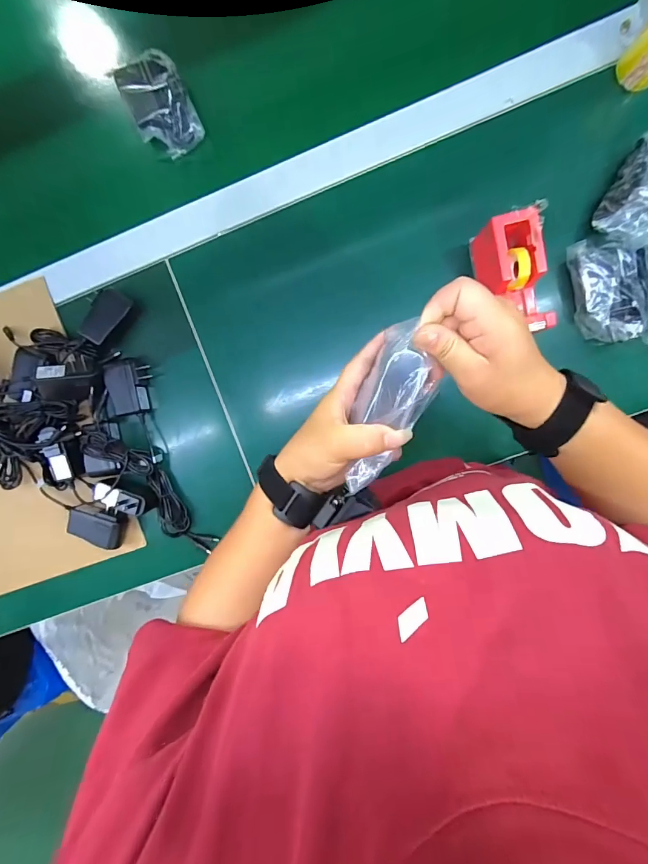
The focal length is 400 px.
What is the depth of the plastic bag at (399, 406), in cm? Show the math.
Endpoints: (418, 325), (346, 485)
Physical span: about 12.5 cm
Span in the image = sqrt((418 - 346)^2 + (485 - 325)^2) = 175 px
Depth = focal length * physical span / span in the image = 400 * 12.5 / 175 = 28.6 cm
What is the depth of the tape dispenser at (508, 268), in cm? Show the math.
Endpoints: (514, 210), (533, 333)
Physical span: about 14.1 cm
Span in the image = sqrt((533 - 514)^2 + (333 - 210)^2) = 124 px
Depth = focal length * physical span / span in the image = 400 * 14.1 / 124 = 45.5 cm
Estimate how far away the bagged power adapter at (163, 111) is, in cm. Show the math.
Endpoints: (136, 57), (185, 155)
Physical span: about 13.6 cm
Span in the image = sqrt((185 - 136)^2 + (155 - 57)^2) = 110 px
Depth = focal length * physical span / span in the image = 400 * 13.6 / 110 = 49.5 cm
